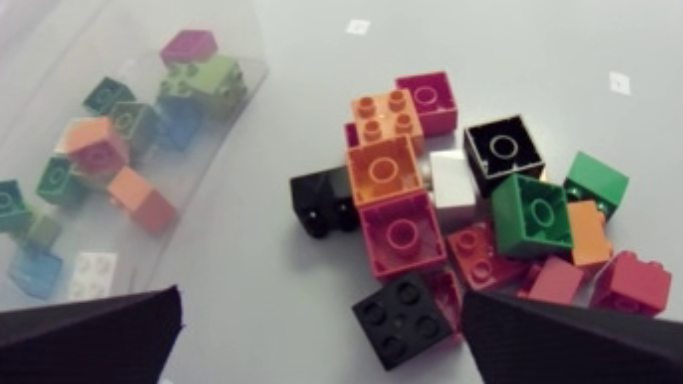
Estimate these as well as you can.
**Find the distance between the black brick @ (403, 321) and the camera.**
175 millimeters

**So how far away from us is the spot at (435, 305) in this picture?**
172 millimeters

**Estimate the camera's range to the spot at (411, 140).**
216 millimeters

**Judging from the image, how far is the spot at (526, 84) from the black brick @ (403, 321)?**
183 millimeters

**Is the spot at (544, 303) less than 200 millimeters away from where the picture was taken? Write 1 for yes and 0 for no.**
1

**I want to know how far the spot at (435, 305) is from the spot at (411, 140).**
83 millimeters

